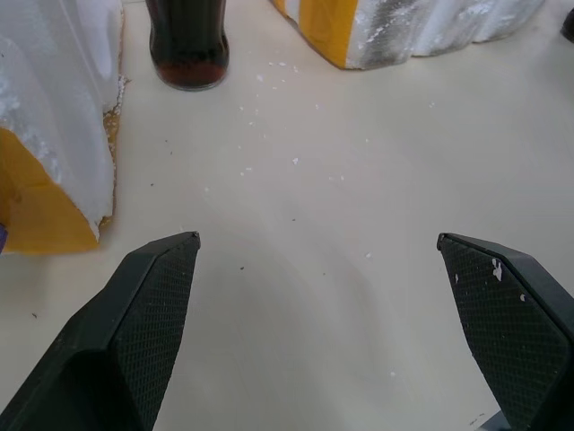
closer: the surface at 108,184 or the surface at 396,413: The surface at 396,413.
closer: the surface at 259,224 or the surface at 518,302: The surface at 518,302.
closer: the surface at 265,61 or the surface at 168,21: The surface at 168,21.
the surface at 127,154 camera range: 9 inches.
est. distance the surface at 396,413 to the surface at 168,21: 10 inches.
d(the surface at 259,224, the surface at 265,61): 6 inches.
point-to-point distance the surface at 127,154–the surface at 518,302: 8 inches.
